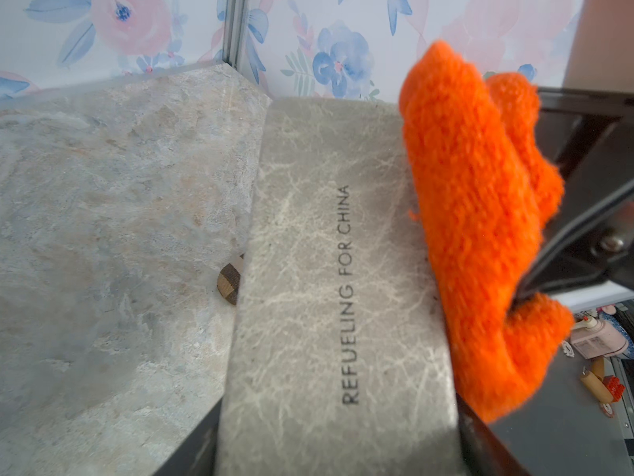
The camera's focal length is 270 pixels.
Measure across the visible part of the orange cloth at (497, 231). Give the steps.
Actual size ≈ 9.6 cm
Edges: (461, 57), (532, 394)
Size in the image = √((532 - 461)² + (394 - 57)²) = 344 px
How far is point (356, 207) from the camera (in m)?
0.094
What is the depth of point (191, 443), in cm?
7.6
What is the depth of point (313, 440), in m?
0.066
